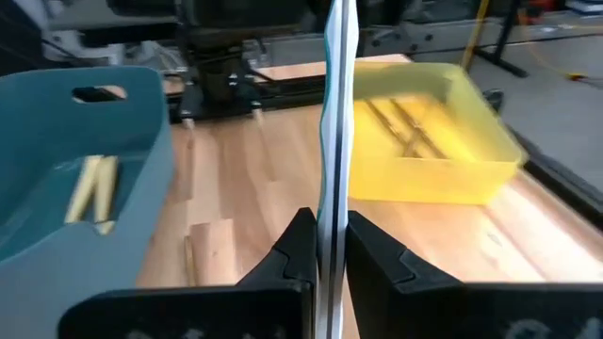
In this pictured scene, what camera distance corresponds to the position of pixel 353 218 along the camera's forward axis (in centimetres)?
9.6

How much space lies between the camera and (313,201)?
1.147 ft

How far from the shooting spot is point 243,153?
1.373ft

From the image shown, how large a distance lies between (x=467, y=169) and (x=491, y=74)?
2.895m

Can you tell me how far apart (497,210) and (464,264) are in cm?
9.1

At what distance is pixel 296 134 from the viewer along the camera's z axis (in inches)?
17.87

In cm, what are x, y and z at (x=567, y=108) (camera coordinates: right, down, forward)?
(191.3, -44.5, 221.9)

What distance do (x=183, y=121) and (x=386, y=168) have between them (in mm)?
331

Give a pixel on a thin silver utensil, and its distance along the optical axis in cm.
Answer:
(336,141), 8.6 cm

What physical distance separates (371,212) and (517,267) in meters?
0.144

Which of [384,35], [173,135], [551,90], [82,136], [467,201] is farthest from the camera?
[384,35]

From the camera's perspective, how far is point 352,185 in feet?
1.101

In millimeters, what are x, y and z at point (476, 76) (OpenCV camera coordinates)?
(1470, -805, 2635)

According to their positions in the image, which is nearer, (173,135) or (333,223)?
(333,223)

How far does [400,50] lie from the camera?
3047 millimetres

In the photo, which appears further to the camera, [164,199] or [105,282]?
[164,199]

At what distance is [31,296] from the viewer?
0.175 meters

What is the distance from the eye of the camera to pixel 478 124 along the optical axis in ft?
1.285
